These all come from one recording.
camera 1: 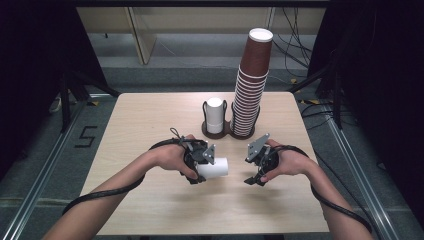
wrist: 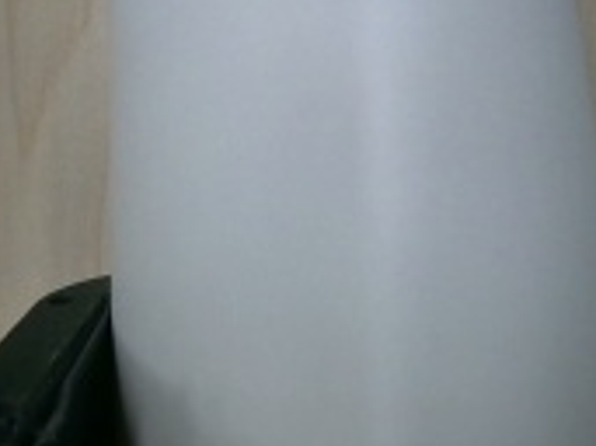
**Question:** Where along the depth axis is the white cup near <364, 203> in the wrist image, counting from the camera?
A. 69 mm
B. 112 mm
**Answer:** A. 69 mm

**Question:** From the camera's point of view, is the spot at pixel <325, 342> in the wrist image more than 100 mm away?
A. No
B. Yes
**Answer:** A. No

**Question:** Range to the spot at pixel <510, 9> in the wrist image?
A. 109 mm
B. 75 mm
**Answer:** B. 75 mm

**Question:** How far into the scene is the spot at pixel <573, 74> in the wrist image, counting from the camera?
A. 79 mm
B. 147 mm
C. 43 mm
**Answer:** A. 79 mm

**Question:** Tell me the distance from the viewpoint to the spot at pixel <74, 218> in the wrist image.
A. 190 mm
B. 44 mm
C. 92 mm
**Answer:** A. 190 mm

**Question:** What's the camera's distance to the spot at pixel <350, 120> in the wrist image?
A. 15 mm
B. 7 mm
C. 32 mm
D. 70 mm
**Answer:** D. 70 mm

